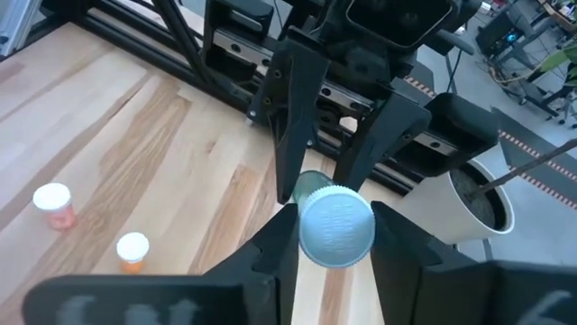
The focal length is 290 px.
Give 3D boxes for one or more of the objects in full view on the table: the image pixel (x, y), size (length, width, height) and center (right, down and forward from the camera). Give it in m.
pink bottle with white cap: [54, 199], [0.025, 0.025, 0.063], [-0.225, 0.046, 0.282] m

